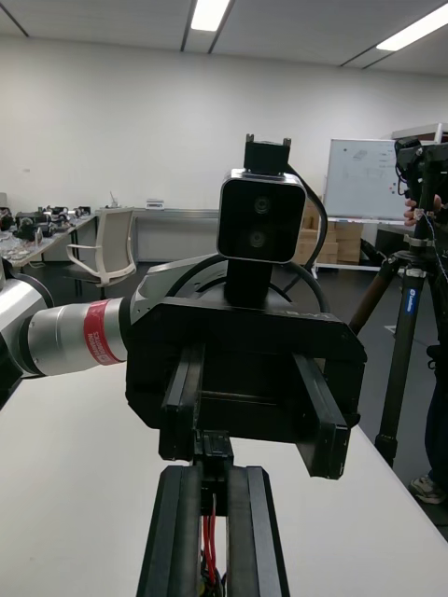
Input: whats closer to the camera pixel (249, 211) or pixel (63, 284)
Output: Pixel (249, 211)
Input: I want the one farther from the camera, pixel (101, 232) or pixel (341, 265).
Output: Pixel (341, 265)
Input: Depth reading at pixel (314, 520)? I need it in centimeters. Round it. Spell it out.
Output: Fifty-two centimetres
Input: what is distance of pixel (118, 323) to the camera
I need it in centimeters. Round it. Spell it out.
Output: Thirty-six centimetres
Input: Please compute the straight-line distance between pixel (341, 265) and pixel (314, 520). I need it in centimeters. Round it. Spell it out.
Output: Four hundred fifty-four centimetres
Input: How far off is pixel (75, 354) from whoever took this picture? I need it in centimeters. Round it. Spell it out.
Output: Thirty-seven centimetres
